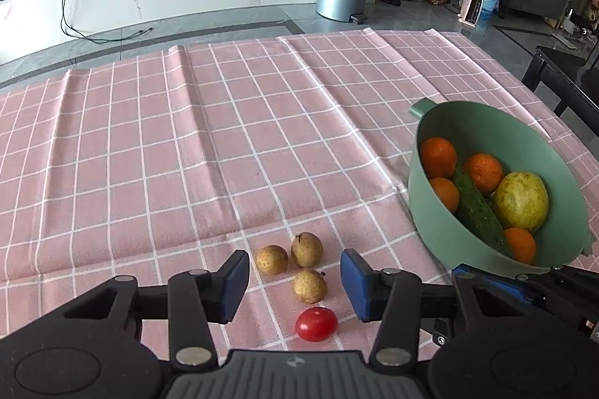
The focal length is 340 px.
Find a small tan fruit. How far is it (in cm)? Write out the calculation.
Pixel: (309, 284)
Edges: (296, 295), (323, 278)
Size in the image = √((323 - 296)² + (295 - 278)²) = 32 px
Physical size ≈ 2.3 cm
Distance = focal length × physical size / size in the image = 340 × 2.3 / 32 = 24.4 cm
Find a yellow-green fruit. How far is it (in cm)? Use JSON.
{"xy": [519, 198], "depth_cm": 27.7}
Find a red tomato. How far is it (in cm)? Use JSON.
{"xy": [316, 323], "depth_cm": 22.0}
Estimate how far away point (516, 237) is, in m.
0.26
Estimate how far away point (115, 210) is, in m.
0.28
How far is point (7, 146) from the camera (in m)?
0.32
